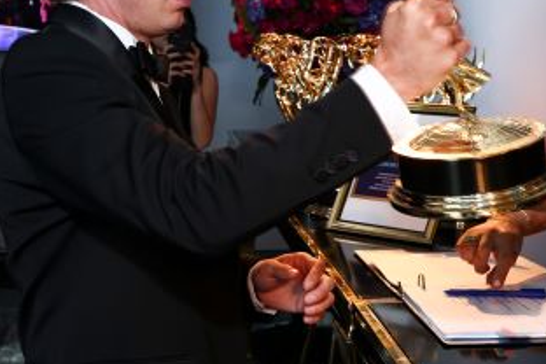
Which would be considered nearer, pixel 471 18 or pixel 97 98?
pixel 97 98

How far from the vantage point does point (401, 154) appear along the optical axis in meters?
1.21

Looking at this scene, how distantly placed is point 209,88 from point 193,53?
28 cm

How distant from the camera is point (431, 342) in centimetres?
166

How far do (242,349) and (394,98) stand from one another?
0.58 metres

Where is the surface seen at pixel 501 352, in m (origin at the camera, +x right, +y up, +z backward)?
(0.34, -0.26, -1.60)

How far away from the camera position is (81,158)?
1.36 meters

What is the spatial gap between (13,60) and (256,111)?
18.9 ft

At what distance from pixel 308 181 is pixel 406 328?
558 millimetres

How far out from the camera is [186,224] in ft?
4.29

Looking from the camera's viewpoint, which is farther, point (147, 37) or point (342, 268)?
point (342, 268)

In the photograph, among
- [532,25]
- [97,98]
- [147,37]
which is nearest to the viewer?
[97,98]

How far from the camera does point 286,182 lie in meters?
1.28

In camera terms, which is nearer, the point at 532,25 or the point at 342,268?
the point at 342,268

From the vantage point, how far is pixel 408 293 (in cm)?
191

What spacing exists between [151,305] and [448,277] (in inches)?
28.4

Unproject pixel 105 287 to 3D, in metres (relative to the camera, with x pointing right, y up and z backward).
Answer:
(-0.23, -0.15, -1.53)

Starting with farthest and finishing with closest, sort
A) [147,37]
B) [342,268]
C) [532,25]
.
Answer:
[532,25] > [342,268] > [147,37]

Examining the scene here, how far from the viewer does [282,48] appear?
3086 millimetres

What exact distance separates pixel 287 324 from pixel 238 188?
3962mm

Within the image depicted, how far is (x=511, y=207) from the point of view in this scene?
44.2 inches

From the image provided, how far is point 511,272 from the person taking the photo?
6.73 feet

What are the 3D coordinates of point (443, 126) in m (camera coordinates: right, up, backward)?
(0.20, 0.07, -1.26)
